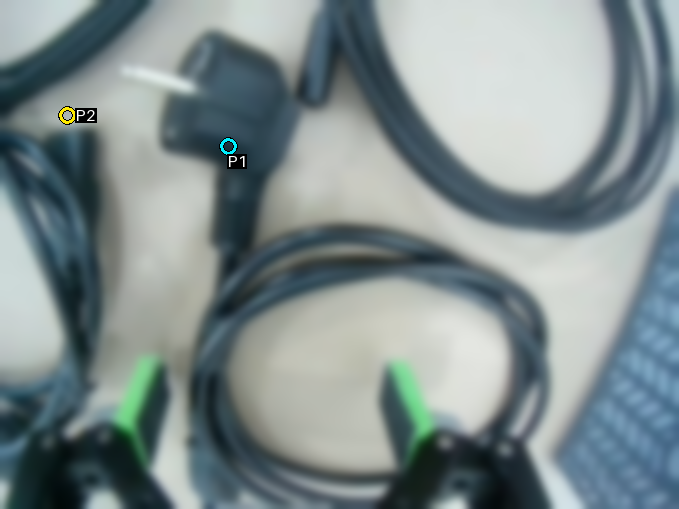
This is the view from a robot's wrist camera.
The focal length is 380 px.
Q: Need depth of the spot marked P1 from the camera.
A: 10.2 cm
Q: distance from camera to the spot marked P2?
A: 11.2 cm
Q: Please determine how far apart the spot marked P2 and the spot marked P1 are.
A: 7.5 cm
